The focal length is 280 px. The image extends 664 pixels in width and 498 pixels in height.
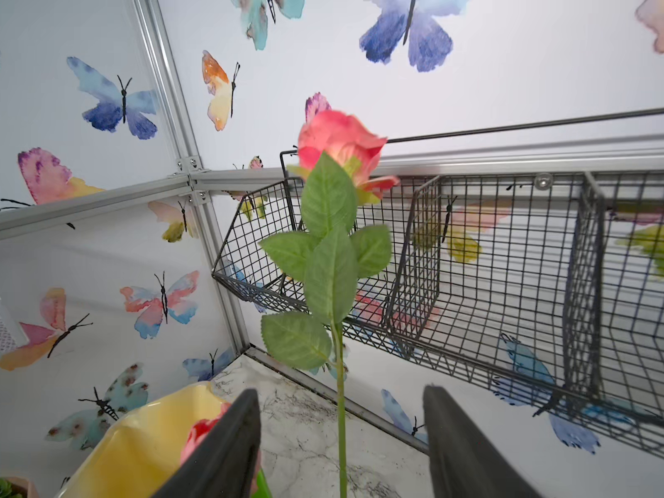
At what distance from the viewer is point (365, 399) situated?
0.509 meters

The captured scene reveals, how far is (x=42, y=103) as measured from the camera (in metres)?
0.411

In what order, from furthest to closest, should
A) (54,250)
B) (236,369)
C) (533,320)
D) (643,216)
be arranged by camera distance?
1. (236,369)
2. (54,250)
3. (533,320)
4. (643,216)

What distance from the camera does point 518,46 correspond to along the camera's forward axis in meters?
0.241

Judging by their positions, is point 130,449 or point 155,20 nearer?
point 130,449

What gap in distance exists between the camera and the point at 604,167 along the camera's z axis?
20.8 cm

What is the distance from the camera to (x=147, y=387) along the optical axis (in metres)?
0.570

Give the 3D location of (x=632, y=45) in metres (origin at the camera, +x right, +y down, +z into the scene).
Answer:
(0.226, -0.142, 0.204)

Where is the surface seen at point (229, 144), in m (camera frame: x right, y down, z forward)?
(-0.183, -0.176, 0.502)

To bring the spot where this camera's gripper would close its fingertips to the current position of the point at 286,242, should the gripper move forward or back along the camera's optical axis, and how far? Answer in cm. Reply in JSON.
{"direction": "forward", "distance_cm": 9.0}

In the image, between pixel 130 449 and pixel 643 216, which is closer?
pixel 643 216

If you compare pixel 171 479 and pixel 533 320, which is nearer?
pixel 171 479

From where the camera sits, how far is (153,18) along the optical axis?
476 millimetres

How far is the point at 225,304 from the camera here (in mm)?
671

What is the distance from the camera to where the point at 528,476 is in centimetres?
35.7

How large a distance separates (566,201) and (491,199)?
0.059m

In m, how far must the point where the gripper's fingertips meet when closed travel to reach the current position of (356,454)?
0.421

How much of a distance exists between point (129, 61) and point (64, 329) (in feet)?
1.420

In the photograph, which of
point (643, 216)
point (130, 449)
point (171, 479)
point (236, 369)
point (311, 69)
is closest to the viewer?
point (171, 479)

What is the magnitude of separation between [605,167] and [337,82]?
281 millimetres

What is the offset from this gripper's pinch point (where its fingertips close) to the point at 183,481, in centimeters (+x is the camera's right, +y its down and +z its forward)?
(-3.4, -0.3, -3.5)

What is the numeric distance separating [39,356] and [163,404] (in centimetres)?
33.7

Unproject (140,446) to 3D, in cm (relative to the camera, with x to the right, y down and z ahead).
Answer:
(-18.2, 17.4, 26.7)

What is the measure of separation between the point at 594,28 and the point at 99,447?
51.3 centimetres

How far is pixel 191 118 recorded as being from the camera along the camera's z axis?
0.535 metres

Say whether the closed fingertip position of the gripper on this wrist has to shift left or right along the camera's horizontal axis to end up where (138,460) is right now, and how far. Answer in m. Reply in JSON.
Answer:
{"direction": "left", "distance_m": 0.182}

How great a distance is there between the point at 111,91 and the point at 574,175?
2.114 feet
